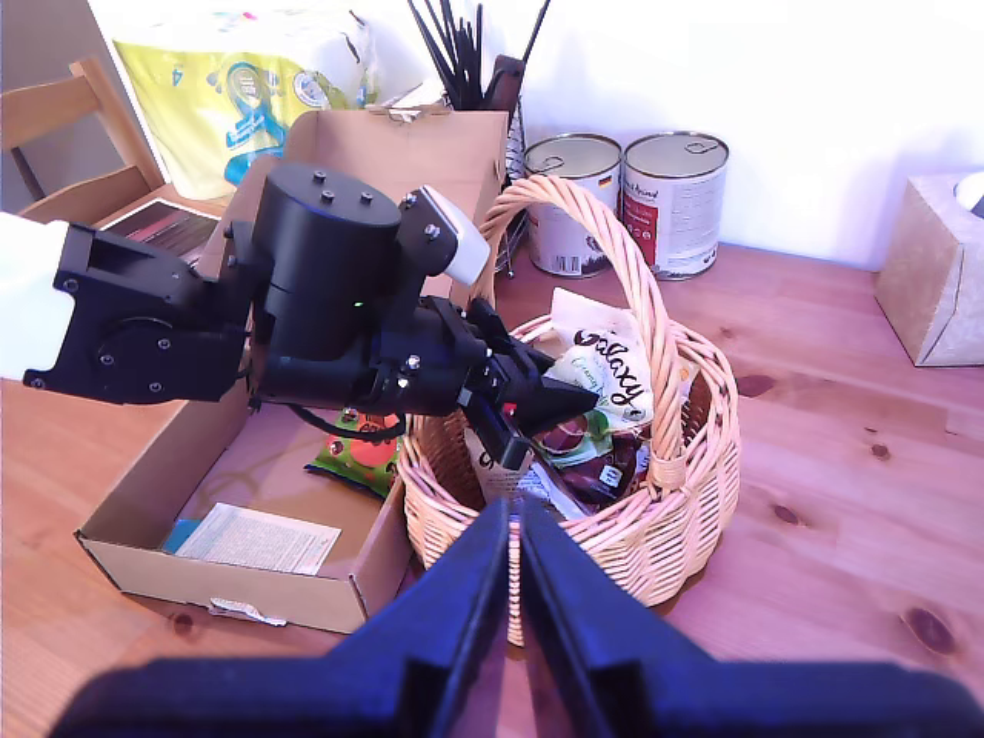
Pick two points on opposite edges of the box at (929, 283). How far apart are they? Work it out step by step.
Real size ≈ 15.7 cm
Edge pixels: (929, 176), (929, 365)
Size in the image = 365 − 176 = 189 px
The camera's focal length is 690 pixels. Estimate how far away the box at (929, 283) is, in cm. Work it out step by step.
Distance = focal length × real size ÷ size in the image = 690 × 15.7 ÷ 189 = 57.3 cm
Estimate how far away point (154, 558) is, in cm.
44.1
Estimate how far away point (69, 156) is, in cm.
202.0
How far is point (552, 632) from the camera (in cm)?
9.1
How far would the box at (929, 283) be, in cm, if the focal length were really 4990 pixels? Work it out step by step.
Distance = focal length × real size ÷ size in the image = 4990 × 15.7 ÷ 189 = 414.5 cm
